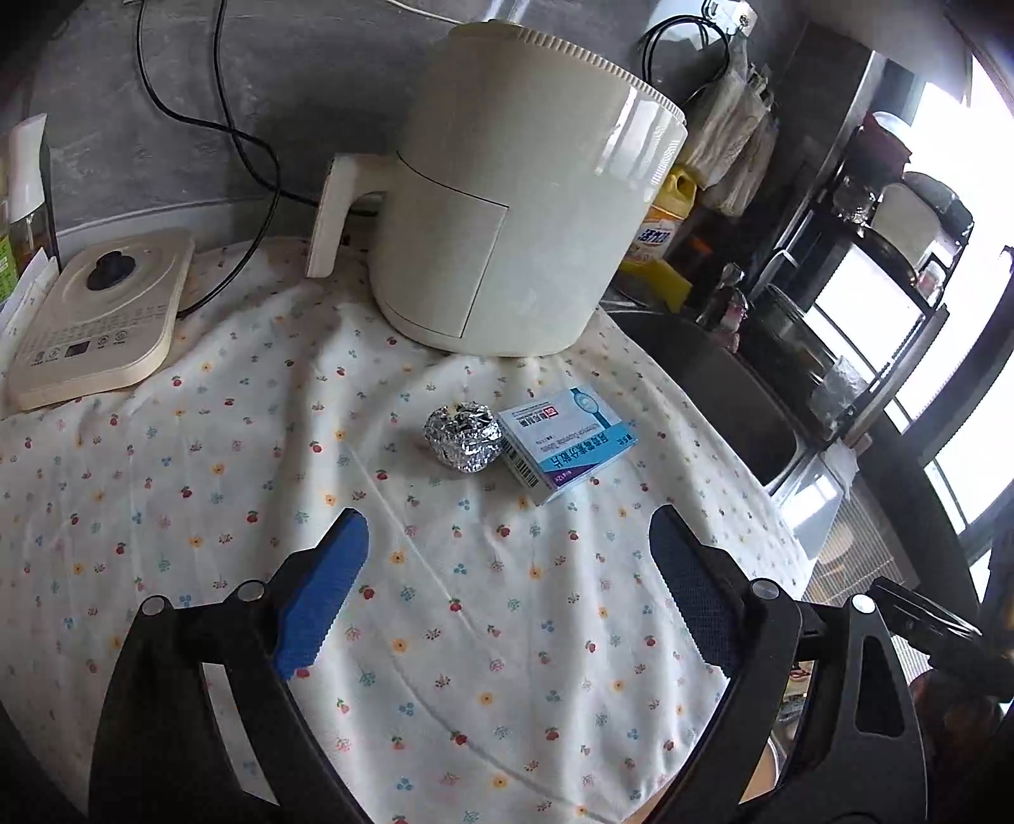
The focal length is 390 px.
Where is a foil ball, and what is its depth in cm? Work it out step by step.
Pixel: (461, 438)
Endpoints: (448, 406), (482, 469)
Apparent span = sqrt((482 - 448)^2 + (469 - 406)^2) = 72 px
Actual span: about 4.4 cm
Depth = focal length * actual span / apparent span = 390 * 4.4 / 72 = 23.8 cm
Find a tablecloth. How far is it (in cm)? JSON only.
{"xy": [191, 508], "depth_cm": 15.8}
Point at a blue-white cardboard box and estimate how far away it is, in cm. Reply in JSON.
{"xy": [566, 443], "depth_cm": 26.0}
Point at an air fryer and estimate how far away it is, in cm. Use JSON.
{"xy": [514, 189], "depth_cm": 22.2}
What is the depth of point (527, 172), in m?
0.215
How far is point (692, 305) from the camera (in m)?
0.657
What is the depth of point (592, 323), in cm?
42.2
